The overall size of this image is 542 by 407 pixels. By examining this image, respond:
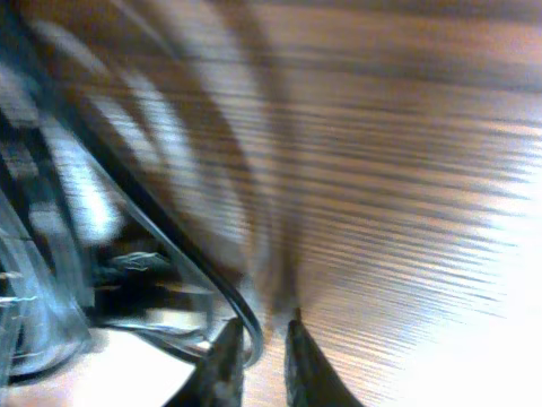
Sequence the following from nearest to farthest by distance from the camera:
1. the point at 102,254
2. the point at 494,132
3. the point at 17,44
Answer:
the point at 494,132 → the point at 17,44 → the point at 102,254

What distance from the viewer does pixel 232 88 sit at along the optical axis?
66 mm

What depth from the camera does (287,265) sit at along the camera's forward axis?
8.5cm

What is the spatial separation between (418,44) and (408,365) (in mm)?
74

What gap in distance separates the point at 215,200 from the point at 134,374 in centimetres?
10.7

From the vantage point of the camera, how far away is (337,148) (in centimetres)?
6.5

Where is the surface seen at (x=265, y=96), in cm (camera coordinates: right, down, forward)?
(-0.1, -1.9, 6.4)

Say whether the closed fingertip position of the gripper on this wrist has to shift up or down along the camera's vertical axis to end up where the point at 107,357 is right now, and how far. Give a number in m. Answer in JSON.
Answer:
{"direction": "down", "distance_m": 0.029}

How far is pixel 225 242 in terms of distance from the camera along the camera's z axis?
0.291 feet

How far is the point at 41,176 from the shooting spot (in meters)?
0.094

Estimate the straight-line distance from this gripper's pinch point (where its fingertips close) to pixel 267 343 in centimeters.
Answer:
1.2

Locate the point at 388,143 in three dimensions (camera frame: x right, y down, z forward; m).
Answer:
(0.020, -0.010, 0.061)

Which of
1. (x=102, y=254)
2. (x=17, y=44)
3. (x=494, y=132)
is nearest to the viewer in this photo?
(x=494, y=132)

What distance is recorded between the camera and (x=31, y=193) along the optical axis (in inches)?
3.82

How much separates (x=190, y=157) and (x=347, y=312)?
51 millimetres

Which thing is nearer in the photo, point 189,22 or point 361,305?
point 189,22

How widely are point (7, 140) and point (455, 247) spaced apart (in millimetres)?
106

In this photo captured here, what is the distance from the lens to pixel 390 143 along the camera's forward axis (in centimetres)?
6.1

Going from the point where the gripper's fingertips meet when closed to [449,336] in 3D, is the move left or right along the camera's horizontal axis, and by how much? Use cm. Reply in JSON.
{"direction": "right", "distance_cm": 4.0}

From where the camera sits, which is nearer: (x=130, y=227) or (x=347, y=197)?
(x=347, y=197)

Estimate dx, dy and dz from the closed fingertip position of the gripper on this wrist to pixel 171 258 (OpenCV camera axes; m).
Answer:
(-0.025, -0.020, 0.000)

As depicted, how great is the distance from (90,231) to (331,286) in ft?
0.214

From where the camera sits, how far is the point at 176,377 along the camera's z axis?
0.137 metres

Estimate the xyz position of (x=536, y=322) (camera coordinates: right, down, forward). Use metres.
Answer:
(0.051, 0.023, 0.069)

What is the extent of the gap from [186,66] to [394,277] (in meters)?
0.058

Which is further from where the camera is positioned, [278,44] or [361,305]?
[361,305]

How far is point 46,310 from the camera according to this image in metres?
0.116
